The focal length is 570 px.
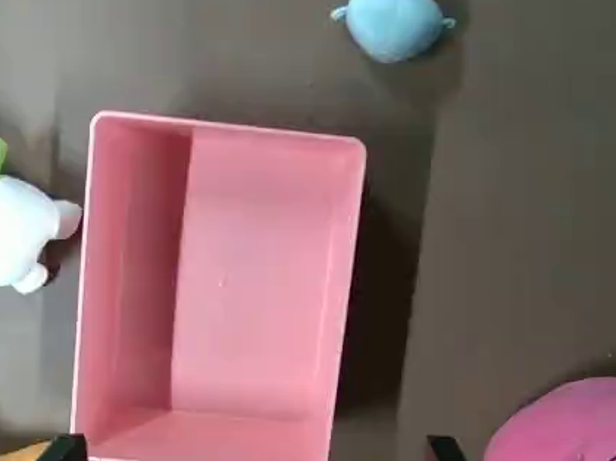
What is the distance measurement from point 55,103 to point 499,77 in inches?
18.22

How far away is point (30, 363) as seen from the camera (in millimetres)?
610

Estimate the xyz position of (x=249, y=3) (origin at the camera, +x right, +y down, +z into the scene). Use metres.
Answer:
(-0.060, -0.232, 0.582)

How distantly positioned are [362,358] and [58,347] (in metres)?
0.333

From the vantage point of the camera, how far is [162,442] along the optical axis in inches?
21.89

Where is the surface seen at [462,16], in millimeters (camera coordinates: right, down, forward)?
(159, -220, 593)

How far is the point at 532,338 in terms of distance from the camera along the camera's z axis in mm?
631

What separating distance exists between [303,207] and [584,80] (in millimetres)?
323

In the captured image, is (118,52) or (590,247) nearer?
(118,52)

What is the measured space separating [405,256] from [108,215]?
307mm

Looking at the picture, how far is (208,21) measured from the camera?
1.910 feet

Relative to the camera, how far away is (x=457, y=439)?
2.095ft

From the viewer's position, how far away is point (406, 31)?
1.747 feet

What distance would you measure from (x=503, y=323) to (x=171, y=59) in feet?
1.488

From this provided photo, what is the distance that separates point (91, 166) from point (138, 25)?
18.0 cm

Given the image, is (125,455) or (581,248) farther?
(581,248)

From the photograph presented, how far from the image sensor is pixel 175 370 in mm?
615

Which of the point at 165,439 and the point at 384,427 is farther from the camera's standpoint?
the point at 384,427

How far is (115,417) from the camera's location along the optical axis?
0.578 metres

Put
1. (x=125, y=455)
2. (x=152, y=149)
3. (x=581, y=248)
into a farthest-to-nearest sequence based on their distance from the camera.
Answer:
(x=581, y=248), (x=152, y=149), (x=125, y=455)

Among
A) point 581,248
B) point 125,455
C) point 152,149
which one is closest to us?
point 125,455

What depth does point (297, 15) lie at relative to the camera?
0.586m

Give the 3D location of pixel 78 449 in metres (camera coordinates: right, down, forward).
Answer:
(-0.055, 0.053, 0.134)
